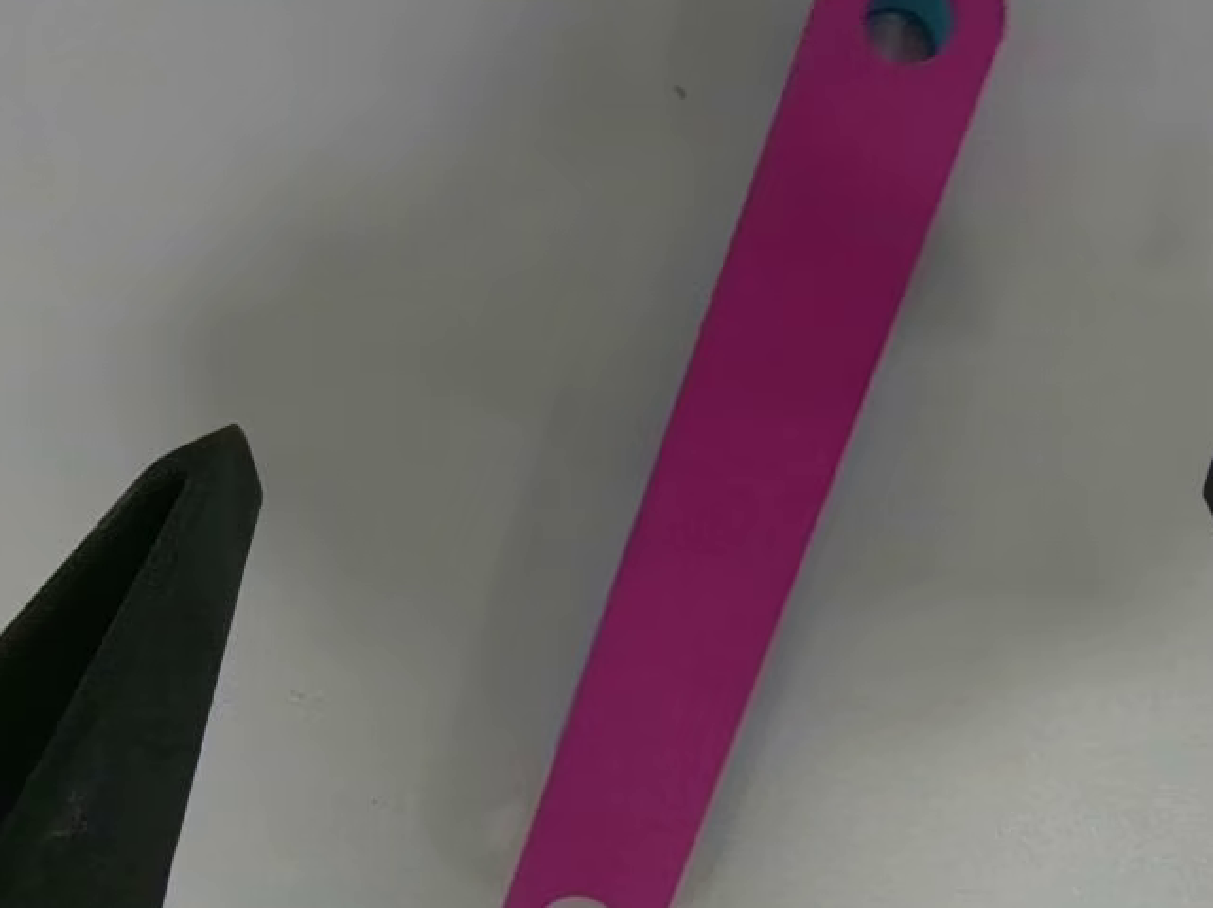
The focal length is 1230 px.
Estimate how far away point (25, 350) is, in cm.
15.4
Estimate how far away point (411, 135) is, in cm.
14.5
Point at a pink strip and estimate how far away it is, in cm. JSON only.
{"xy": [867, 129], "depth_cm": 12.8}
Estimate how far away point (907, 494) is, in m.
0.152
